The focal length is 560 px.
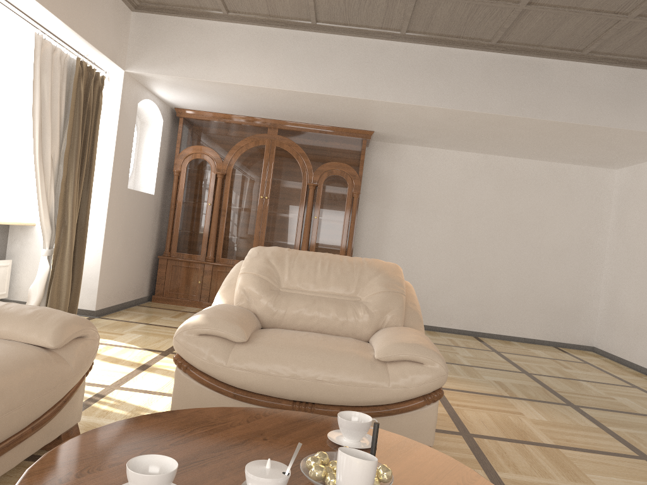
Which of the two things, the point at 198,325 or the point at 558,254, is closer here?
the point at 198,325

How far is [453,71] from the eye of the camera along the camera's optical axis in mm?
5095

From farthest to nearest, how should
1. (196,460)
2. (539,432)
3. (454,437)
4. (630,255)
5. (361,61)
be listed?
(630,255), (361,61), (539,432), (454,437), (196,460)

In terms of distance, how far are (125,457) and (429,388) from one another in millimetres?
1549

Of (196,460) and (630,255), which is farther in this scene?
(630,255)

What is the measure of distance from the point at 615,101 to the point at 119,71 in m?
4.53

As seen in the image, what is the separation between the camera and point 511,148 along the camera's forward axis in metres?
6.54

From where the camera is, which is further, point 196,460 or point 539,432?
point 539,432

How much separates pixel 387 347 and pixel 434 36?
337 cm

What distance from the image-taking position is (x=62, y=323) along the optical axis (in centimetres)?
216

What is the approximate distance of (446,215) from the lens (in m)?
7.09

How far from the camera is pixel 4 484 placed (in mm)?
1943

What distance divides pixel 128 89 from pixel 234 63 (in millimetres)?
1062

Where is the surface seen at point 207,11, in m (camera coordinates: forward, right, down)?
(5.04, -1.04, -2.08)

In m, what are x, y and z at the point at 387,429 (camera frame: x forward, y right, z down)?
(2.62, 0.30, 0.87)

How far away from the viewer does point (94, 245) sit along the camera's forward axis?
520 centimetres

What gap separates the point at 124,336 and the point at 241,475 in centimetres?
350

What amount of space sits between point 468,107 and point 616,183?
304 centimetres

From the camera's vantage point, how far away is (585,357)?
21.3 feet

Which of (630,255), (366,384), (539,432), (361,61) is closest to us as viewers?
(366,384)

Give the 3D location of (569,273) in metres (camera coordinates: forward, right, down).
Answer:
(7.04, 3.09, 0.39)

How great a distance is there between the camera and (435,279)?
279 inches

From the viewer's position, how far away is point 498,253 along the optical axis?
7067 mm
